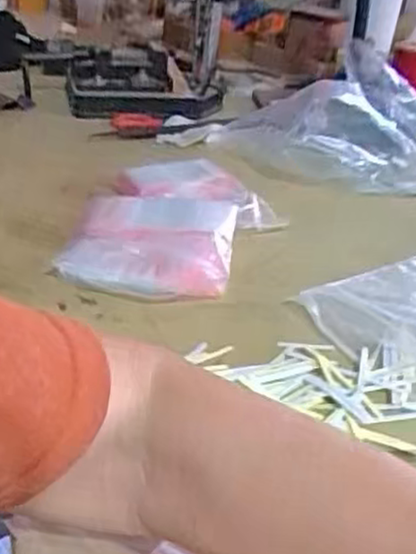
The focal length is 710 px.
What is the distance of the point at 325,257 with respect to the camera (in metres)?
0.909

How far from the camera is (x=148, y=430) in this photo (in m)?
0.293

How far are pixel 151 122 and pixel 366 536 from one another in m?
0.931

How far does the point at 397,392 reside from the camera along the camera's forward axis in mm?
573

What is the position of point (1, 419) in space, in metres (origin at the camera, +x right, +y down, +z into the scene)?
(-0.076, 0.052, 0.251)

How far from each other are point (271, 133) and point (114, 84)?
0.322 metres

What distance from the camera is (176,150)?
104.7 cm

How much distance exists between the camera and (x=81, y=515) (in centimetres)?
30.6

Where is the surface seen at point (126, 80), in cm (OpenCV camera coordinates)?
(-12.6, -28.6, 114.2)

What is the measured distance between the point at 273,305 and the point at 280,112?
34.1cm

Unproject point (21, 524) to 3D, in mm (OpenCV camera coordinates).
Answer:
(-113, 150, 407)

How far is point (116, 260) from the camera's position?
0.683 metres

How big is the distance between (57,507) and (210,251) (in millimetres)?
439

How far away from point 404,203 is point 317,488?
2.451 feet

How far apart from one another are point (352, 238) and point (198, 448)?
0.693 metres

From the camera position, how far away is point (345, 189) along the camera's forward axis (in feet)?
3.209

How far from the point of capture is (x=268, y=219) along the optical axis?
0.833 m

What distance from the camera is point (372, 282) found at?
730 millimetres
